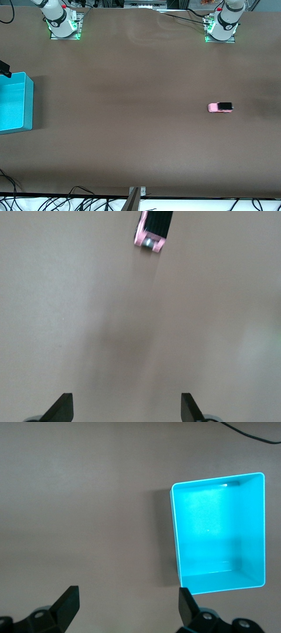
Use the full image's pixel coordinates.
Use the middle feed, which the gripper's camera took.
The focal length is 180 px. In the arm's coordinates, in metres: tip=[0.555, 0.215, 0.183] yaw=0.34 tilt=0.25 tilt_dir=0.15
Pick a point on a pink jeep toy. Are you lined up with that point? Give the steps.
Pink jeep toy: pixel (152, 230)
Going straight down, the gripper lands at: (109, 347)
Offset right in the picture ~ 0.070 m
Offset up in the picture ~ 0.195 m
Picture right, in the arm's axes = (cos(yaw), sin(yaw)) = (cos(0.34), sin(0.34)) = (0.943, 0.333)
Picture up, in the arm's axes = (-sin(yaw), cos(yaw)) = (-0.333, 0.943)
Move = offset right * picture right + offset up * picture up = 0.070 * (0.943, 0.333) + 0.195 * (-0.333, 0.943) = (0.001, 0.207) m
Goal = tip + move = (0.555, 0.215) + (0.001, 0.207) = (0.556, 0.422) m
Length of the move = sqrt(0.001**2 + 0.207**2) = 0.207 m
Lined up (within 0.02 m)? 0.207 >= 0.02, so no
